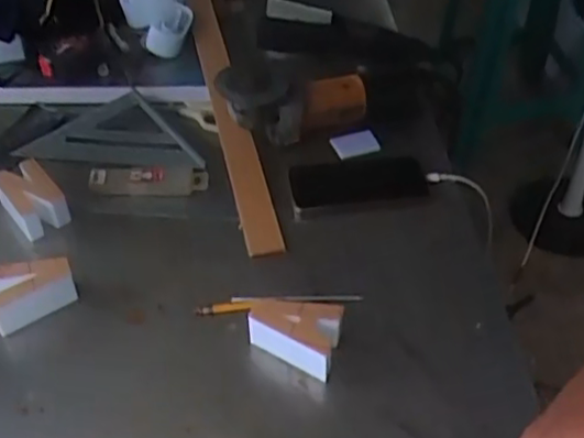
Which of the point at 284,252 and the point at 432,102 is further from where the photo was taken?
the point at 432,102

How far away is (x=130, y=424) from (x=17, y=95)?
0.610m

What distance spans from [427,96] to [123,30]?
0.556m

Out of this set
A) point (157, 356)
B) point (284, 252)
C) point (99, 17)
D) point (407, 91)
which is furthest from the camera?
point (99, 17)

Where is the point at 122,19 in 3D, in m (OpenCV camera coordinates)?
(-0.293, -0.345, 1.269)

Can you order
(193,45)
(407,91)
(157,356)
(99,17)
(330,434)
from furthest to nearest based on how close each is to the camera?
(99,17) > (193,45) > (407,91) > (157,356) > (330,434)

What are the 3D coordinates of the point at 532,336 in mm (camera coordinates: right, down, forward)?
(527, 256, 1638)

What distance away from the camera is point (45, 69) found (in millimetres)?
1137

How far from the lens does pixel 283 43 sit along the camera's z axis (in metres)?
1.148

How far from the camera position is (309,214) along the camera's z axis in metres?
0.848

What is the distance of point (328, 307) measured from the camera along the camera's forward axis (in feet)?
2.354

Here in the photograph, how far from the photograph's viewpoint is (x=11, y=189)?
861mm

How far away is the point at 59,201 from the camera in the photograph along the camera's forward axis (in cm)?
86.1

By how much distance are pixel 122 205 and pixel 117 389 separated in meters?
0.257

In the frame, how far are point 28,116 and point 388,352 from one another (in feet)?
2.124

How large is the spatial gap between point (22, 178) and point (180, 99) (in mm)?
265

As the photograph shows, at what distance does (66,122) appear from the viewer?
103.2 cm

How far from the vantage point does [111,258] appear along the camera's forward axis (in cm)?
84.3

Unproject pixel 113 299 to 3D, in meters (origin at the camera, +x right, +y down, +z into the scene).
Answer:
(-0.193, 0.088, 0.797)

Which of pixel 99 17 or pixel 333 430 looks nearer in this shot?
pixel 333 430

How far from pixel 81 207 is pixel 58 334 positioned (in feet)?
0.607

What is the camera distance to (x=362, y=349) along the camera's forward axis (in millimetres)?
739

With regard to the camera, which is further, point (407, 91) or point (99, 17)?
point (99, 17)
